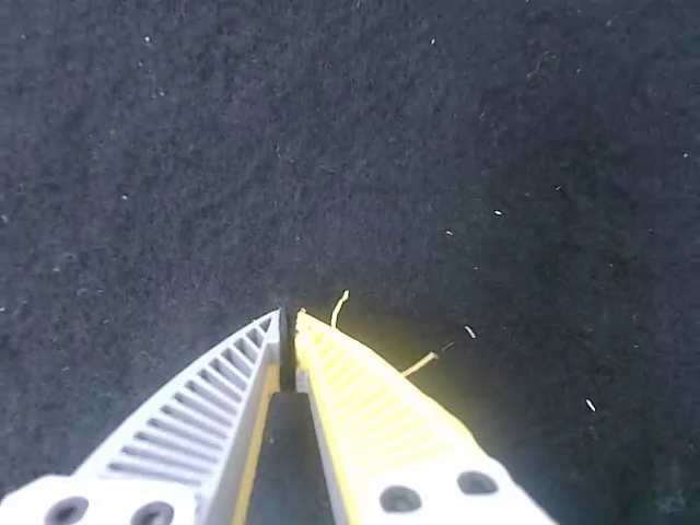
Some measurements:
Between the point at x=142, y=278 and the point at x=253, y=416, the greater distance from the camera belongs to the point at x=142, y=278.
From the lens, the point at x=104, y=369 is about 5.3 inches away.
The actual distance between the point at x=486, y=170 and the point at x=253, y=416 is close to 3.7 inches.
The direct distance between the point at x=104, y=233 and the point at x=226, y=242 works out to 1.3 inches.
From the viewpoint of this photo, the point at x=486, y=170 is 5.7 inches away.
